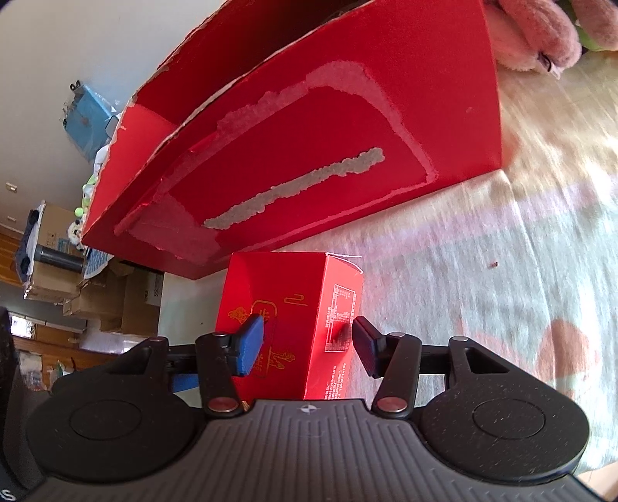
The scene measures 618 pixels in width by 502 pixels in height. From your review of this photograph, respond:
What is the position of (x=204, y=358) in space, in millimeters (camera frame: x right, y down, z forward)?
(-31, 32, 75)

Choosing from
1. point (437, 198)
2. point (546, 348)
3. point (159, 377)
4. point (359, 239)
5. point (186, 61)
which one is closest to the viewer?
point (159, 377)

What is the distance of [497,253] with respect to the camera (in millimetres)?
135

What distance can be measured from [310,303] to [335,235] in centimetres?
7.9

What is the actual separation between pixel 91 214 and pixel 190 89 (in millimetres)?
169

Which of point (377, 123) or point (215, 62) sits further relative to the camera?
point (215, 62)

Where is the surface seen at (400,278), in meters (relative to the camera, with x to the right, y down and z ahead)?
(0.053, 0.017, 0.164)

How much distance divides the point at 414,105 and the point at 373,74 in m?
0.025

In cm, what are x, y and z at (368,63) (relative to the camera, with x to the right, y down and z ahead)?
(2.0, -6.5, 8.4)

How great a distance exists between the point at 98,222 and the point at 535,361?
0.897ft

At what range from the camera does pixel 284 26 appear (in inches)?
8.15

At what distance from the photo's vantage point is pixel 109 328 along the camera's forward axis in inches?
43.06

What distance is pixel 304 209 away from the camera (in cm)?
17.3

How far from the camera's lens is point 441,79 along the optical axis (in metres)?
0.090

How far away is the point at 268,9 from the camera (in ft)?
0.618

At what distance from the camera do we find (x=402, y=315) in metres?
0.157

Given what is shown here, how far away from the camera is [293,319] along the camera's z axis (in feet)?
0.425

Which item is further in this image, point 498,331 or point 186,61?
point 186,61

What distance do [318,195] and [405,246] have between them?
60 millimetres

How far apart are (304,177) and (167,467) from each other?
13.3cm

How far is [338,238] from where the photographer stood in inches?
7.67

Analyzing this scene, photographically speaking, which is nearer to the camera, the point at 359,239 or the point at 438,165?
the point at 438,165

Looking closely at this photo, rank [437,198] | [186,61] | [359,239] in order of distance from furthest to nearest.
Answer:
[186,61] > [359,239] > [437,198]
